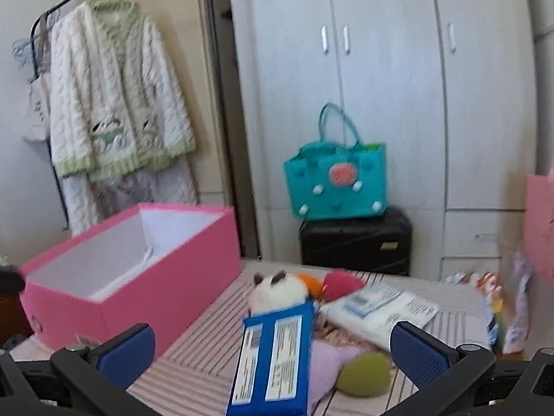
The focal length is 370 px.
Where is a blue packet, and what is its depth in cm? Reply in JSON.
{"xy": [272, 374], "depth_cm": 33.6}
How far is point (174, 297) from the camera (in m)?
0.46
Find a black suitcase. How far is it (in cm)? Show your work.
Position in the image: (376, 245)
Endpoints: (300, 233), (411, 242)
Size in the image = sqrt((411 - 300)**2 + (242 - 233)**2) = 111 px
Actual size ~ 34.1 cm
Depth = focal length * actual size / size in the image = 370 * 34.1 / 111 = 113.7 cm
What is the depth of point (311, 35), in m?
1.08
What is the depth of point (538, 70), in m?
0.91
